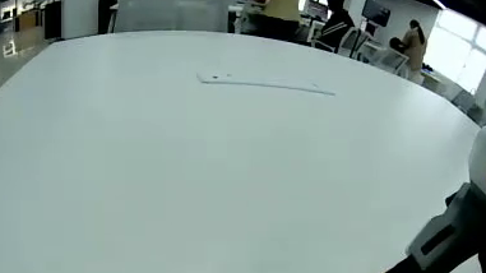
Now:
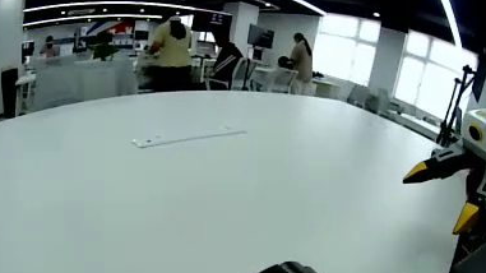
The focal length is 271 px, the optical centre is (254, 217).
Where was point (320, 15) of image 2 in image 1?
[440, 9]
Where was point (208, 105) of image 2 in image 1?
[303, 59]
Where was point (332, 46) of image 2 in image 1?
[446, 43]
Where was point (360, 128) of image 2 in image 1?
[459, 132]
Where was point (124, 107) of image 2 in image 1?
[209, 41]
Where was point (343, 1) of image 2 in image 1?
[464, 1]
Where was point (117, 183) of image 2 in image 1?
[158, 114]
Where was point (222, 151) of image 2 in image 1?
[299, 107]
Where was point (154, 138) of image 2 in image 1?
[226, 76]
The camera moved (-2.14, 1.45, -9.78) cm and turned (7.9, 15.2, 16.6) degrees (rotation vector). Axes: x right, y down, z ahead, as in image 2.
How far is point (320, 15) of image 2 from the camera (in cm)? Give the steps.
Match in image 1: (440, 9)
Lens distortion: too large to triangulate
Estimated depth ≈ 530.3 cm
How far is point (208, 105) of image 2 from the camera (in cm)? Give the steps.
Match in image 1: (303, 59)
Lens distortion: too large to triangulate
Estimated depth ≈ 86.9 cm
